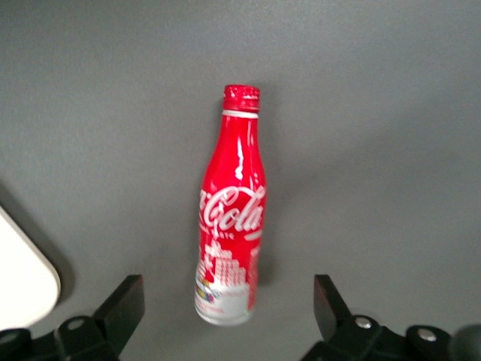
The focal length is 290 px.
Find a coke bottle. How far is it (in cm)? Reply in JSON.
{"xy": [230, 219], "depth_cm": 20.8}
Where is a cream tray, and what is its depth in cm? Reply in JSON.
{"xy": [23, 278], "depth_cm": 25.1}
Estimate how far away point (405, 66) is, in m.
0.244
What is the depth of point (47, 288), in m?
0.254
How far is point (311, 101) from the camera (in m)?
0.243
